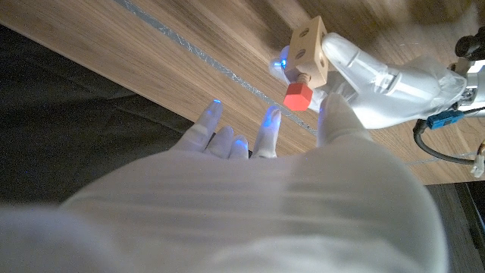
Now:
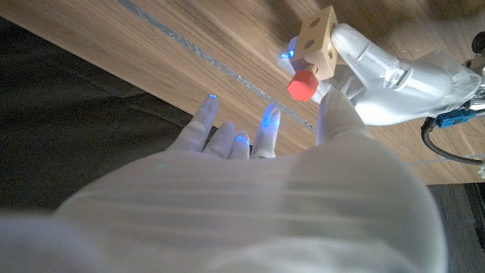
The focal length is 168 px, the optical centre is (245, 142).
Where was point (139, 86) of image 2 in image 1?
[128, 87]
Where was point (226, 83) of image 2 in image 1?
[220, 81]
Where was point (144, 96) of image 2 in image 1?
[133, 98]
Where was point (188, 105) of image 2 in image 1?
[180, 106]
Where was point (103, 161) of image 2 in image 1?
[87, 165]
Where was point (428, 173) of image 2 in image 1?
[424, 173]
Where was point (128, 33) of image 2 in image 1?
[116, 29]
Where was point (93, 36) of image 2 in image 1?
[78, 32]
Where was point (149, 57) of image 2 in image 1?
[139, 55]
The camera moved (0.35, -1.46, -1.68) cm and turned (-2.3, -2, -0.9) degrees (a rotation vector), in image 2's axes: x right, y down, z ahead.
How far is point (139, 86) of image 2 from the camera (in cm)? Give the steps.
Match in image 1: (128, 87)
Lens distortion: small, but non-square pixels can throw off triangulation
Estimated depth ~ 50.1 cm
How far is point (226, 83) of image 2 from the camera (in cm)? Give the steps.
Match in image 1: (220, 81)
Lens distortion: small, but non-square pixels can throw off triangulation
Estimated depth ~ 41.2 cm
